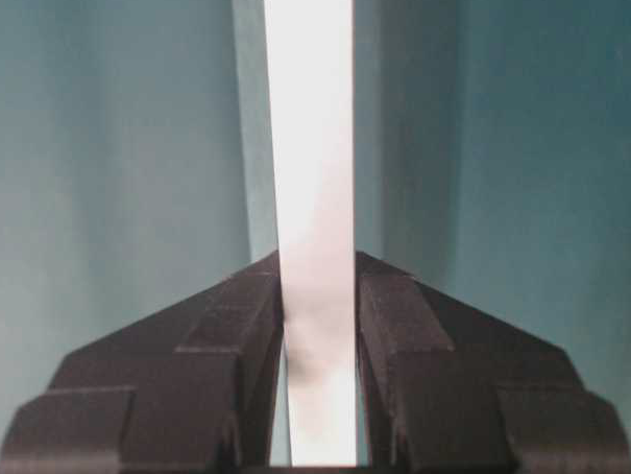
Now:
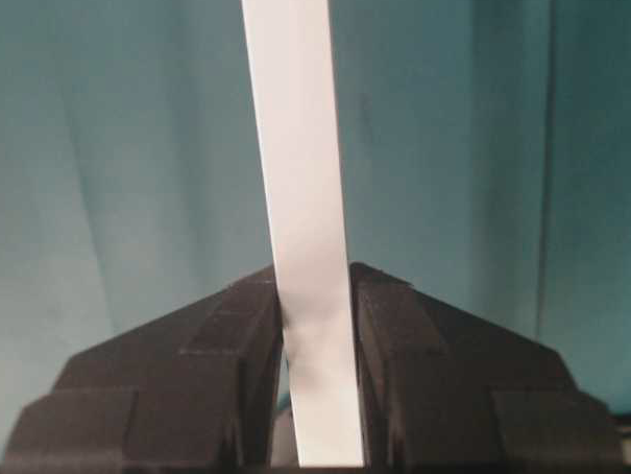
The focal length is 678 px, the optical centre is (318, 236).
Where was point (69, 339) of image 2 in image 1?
out of view
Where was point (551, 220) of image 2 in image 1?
out of view
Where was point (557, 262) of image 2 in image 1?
out of view
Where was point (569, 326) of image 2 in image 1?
out of view
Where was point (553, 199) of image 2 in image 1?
out of view
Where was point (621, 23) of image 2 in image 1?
out of view
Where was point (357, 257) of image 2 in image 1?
hidden
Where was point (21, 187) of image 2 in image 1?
out of view
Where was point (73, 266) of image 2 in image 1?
out of view
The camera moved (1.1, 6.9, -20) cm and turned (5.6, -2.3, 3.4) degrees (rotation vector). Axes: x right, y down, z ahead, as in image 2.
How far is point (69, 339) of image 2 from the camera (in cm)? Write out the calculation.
Match in image 1: out of view, so can't triangulate
Depth by eye ≈ 52.0 cm
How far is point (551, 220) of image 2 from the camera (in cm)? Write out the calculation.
Match in image 1: out of view, so can't triangulate
Depth by eye ≈ 47.6 cm
